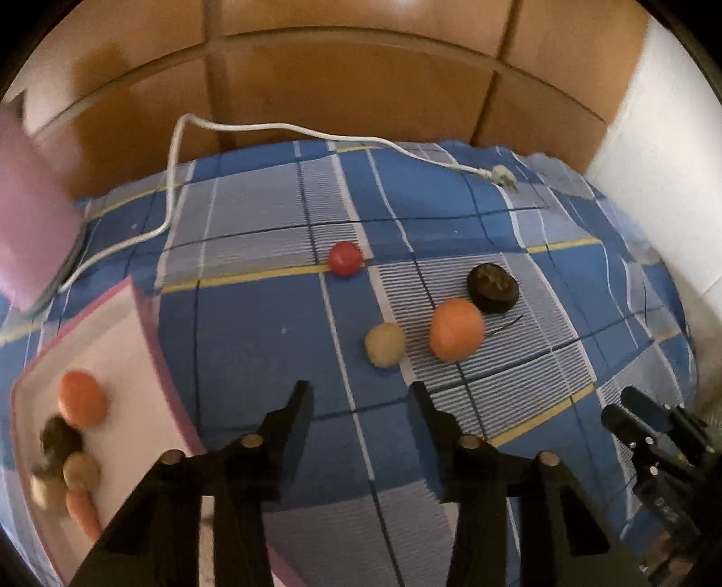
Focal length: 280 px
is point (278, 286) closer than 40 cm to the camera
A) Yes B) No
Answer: A) Yes
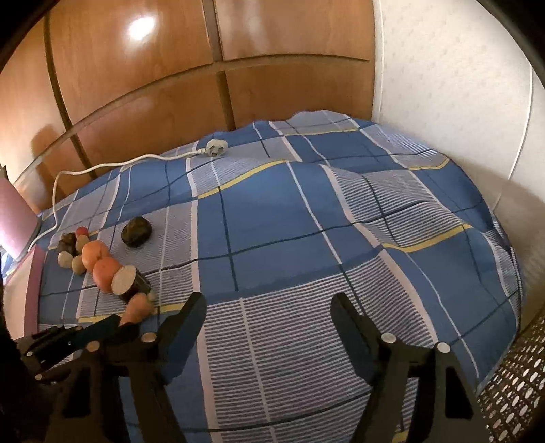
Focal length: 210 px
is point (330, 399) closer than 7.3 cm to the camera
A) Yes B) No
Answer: B) No
